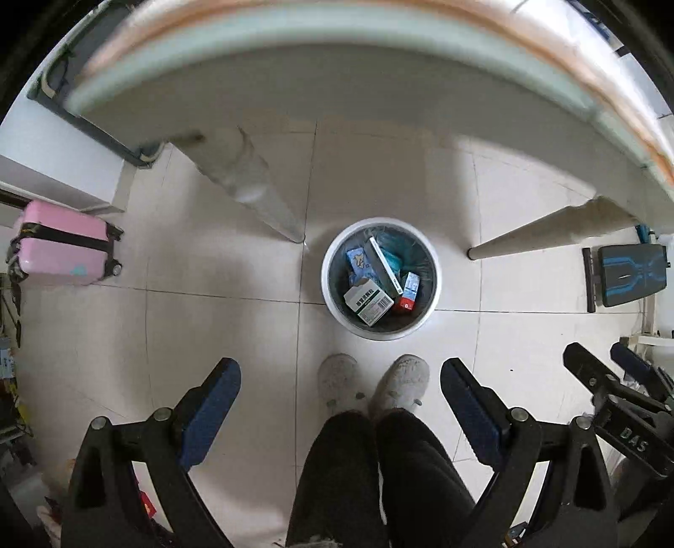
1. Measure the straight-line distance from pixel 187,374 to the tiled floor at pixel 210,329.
Roughly 20 centimetres
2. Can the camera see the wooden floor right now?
No
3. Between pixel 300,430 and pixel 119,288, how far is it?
Roughly 86 centimetres
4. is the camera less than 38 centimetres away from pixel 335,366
No
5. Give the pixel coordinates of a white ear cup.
No white ear cup in view, so I can't say.
